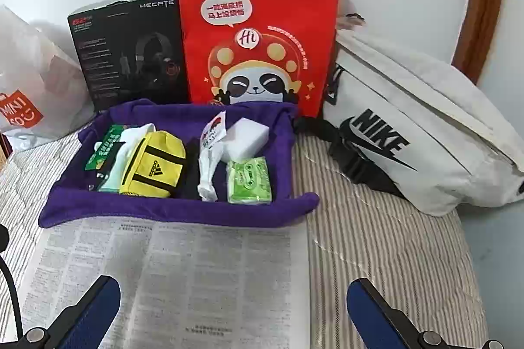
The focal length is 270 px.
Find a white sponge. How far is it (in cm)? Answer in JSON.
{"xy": [246, 137], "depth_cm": 38.5}
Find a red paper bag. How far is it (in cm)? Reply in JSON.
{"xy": [258, 27], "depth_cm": 33.2}
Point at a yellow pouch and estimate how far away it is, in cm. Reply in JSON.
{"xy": [157, 162], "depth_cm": 36.0}
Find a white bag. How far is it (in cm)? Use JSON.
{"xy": [31, 88], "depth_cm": 34.0}
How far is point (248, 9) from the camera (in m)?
0.312
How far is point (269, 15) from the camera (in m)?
0.315
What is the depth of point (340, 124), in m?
0.396
